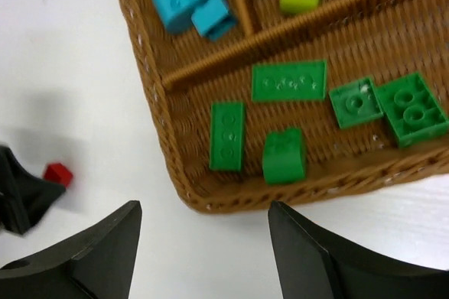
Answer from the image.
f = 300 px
If the goal is to move the gripper away from the green studded plastic brick at (227, 114), is the correct sideways direction left or right? Left.
gripper too close to the wicker tray at (380, 27). which way should it move sideways, left or right? Left.
